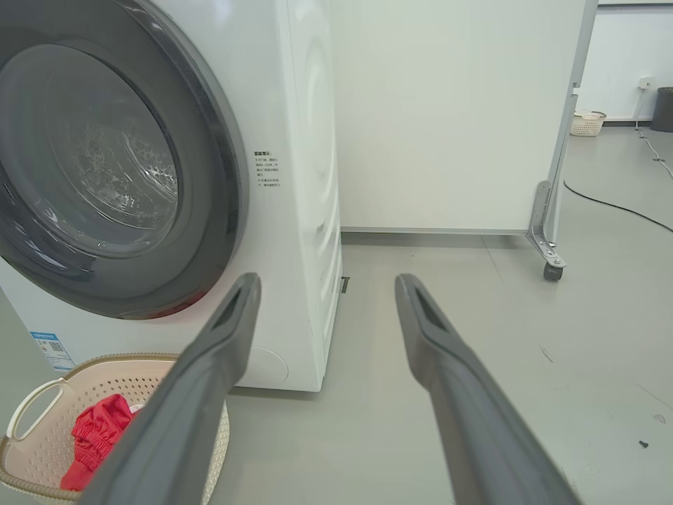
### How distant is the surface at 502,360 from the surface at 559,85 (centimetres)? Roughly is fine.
73 centimetres

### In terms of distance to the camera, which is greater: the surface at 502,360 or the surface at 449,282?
the surface at 449,282

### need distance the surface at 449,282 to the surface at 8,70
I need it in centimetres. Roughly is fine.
105 centimetres

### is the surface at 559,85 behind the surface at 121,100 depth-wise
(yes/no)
yes

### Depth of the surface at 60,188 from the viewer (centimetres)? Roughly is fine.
53 centimetres

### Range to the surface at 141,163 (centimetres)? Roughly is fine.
50 centimetres

